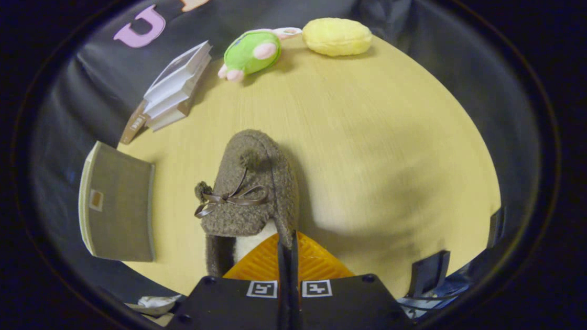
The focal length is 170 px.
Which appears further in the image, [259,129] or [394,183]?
[259,129]

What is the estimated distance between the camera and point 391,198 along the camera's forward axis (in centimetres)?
19.4

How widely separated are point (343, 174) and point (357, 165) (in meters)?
0.025

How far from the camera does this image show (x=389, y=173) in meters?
0.208

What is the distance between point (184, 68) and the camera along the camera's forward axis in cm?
28.4

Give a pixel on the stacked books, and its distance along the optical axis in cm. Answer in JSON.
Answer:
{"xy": [173, 89], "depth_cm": 31.2}

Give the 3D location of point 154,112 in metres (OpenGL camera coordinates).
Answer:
(-0.381, 0.171, -0.336)

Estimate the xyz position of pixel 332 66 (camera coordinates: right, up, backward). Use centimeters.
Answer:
(8.5, 24.9, -31.2)

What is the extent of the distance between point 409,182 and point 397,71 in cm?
29.0

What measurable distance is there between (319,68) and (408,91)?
193mm

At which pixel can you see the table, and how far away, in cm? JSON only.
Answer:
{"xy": [370, 131], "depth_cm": 24.1}

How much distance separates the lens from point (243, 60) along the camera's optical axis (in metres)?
0.295

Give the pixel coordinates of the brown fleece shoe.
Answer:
(249, 184)

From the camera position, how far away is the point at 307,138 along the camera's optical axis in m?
0.261

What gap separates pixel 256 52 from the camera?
0.273 meters

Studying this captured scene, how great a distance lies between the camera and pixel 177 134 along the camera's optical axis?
345 millimetres

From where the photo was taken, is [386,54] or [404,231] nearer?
[404,231]

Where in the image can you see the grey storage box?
(118, 210)

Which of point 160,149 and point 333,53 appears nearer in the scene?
point 333,53

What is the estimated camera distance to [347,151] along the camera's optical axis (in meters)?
0.237

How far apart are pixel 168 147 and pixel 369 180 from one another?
0.431 metres
